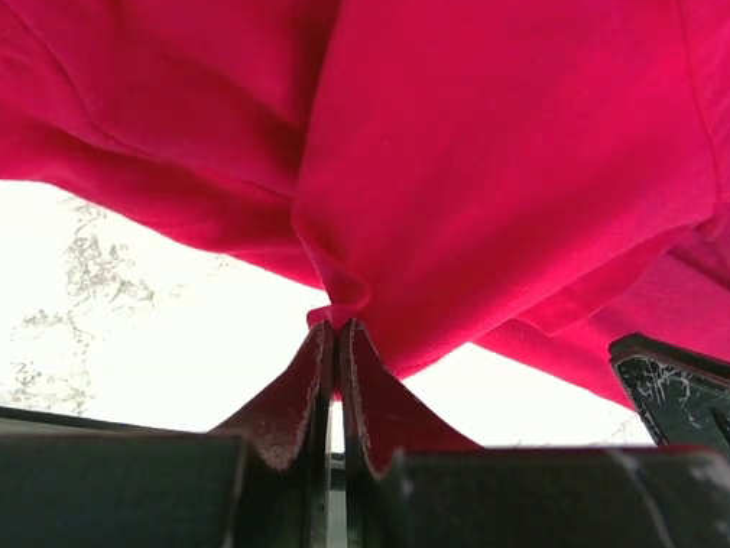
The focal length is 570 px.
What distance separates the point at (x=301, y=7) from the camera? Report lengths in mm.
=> 120 mm, roughly.
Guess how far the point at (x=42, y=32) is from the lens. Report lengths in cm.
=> Maybe 10 cm.
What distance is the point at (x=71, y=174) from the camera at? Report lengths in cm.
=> Somewhere near 13 cm.
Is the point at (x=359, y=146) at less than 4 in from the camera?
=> No
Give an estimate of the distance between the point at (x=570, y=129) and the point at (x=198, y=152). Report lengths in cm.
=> 11 cm or so.
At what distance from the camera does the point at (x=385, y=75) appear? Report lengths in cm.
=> The depth is 13 cm.
